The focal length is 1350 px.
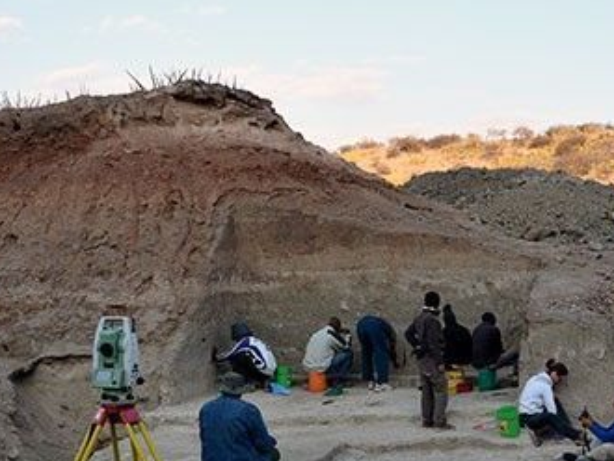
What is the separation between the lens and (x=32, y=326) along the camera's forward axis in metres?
17.3

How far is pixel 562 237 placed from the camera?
1978cm

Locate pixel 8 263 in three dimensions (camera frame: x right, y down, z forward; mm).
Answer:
(-3908, 441, 18065)

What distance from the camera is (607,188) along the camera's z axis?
76.0ft

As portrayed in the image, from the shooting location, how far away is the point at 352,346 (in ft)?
57.5

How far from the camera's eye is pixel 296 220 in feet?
59.6

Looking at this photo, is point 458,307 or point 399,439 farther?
point 458,307

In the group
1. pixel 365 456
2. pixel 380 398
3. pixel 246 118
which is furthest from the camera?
pixel 246 118

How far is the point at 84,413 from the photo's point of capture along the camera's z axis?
1638cm

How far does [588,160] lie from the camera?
37.8 m

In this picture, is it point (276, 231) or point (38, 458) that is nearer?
point (38, 458)

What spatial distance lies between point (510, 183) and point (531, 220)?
8.78 ft

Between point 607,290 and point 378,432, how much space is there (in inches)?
145

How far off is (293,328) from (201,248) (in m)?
1.61

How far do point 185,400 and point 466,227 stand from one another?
4749mm

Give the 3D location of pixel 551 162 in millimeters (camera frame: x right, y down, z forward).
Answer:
(7075, -1976, 38852)

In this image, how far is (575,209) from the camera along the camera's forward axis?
2121cm

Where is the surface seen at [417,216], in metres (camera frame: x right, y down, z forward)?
(1.52, -0.19, 18.48)

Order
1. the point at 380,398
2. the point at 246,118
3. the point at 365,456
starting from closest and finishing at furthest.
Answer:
the point at 365,456
the point at 380,398
the point at 246,118

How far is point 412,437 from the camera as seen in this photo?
14.0 meters

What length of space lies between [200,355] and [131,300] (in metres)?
1.12

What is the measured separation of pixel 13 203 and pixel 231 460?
866 cm
